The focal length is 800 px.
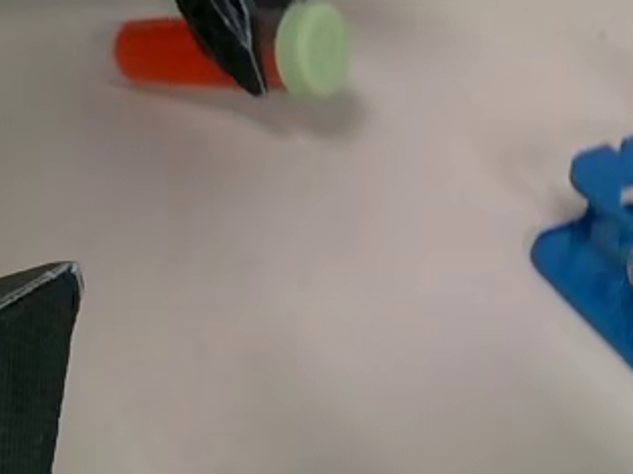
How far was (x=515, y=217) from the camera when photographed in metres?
0.32

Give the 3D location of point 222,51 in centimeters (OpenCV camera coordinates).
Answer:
(-3.6, -6.9, 29.6)

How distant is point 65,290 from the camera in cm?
9.2

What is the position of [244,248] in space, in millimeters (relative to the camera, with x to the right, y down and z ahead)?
(-26, 4, 283)

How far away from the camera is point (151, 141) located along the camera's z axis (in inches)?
12.56

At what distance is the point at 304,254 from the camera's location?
28.5 cm

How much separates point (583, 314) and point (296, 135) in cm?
13.4

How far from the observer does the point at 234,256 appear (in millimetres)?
279

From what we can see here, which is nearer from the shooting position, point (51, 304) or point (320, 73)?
point (51, 304)

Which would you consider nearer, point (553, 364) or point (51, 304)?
point (51, 304)

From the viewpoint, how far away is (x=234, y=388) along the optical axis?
0.792 feet

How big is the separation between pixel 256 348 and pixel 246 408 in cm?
2.3

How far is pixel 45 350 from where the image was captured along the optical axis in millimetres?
86

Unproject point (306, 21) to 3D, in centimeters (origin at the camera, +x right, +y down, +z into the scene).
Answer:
(-0.4, -7.8, 28.6)

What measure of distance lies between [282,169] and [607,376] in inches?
5.56

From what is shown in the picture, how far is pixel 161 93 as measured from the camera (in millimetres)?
343

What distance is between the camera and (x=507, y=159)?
343 millimetres

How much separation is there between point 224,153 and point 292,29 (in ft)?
0.20

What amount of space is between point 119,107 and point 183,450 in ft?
0.54
